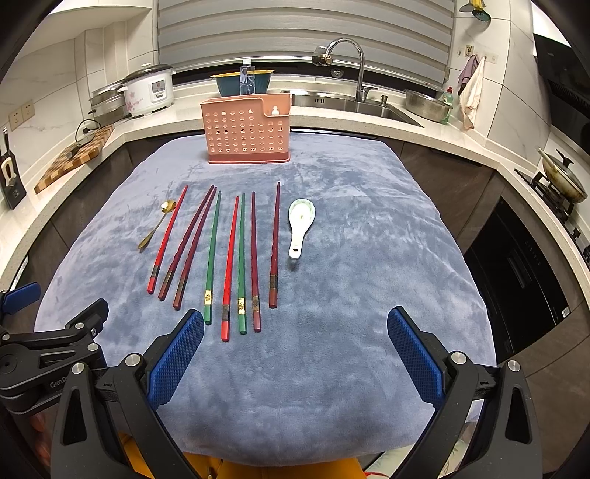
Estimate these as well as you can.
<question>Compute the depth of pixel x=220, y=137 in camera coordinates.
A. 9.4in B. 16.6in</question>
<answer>B. 16.6in</answer>
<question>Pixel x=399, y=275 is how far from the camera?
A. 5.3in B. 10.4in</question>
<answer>B. 10.4in</answer>
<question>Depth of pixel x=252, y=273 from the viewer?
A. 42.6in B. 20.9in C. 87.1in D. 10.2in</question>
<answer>D. 10.2in</answer>
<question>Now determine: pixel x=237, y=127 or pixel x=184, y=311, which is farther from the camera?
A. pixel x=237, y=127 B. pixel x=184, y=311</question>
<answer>A. pixel x=237, y=127</answer>
